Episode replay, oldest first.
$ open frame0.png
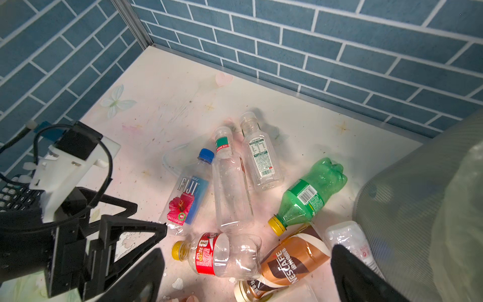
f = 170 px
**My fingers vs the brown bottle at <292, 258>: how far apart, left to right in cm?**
7.3 cm right

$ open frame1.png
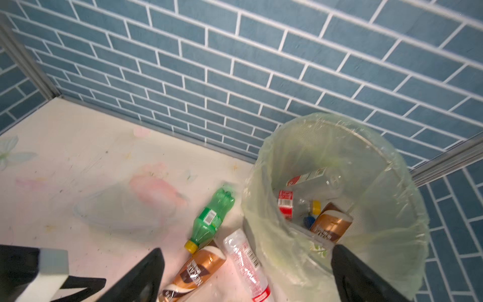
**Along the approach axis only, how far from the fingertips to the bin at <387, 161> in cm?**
21.9 cm

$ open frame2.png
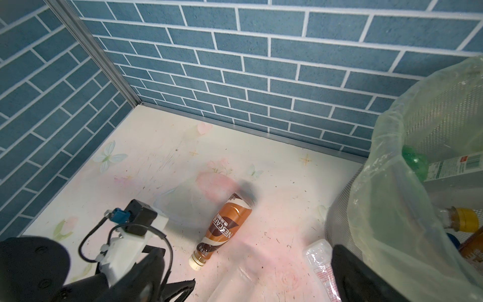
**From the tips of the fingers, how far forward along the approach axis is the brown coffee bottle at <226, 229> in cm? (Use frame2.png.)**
19.2 cm

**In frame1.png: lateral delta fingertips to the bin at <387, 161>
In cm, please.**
27.0 cm right

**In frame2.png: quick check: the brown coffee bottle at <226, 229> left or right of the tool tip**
Left

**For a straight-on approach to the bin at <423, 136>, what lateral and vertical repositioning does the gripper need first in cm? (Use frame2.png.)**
26.7 cm right, 0.2 cm up

